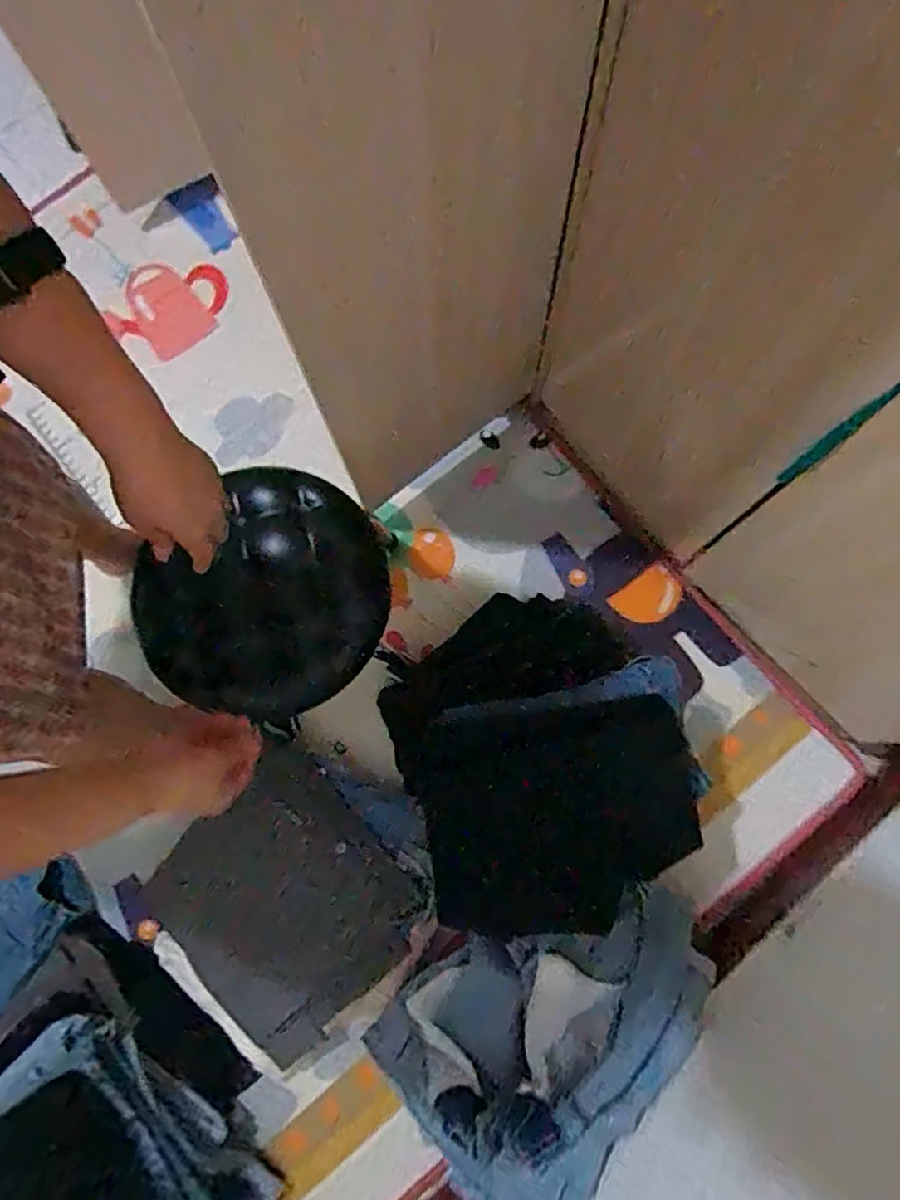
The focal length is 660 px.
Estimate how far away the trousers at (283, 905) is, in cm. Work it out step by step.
Endpoints: (192, 822), (366, 996)
Actual size ~ 36.9 cm
Size in pixels = sqrt((366 - 192)**2 + (996 - 822)**2) = 246 px
Depth = focal length * actual size / size in pixels = 660 * 36.9 / 246 = 99.0 cm
